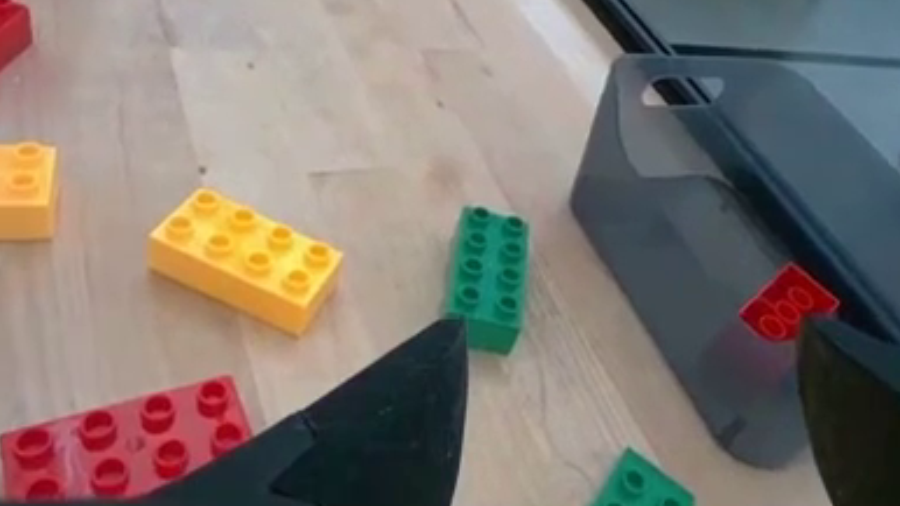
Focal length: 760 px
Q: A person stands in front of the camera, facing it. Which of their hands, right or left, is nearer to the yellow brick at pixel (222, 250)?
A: right
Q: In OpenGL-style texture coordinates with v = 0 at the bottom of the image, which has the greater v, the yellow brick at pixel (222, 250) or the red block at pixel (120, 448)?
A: the yellow brick
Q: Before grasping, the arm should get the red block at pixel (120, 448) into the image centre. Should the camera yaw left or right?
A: left
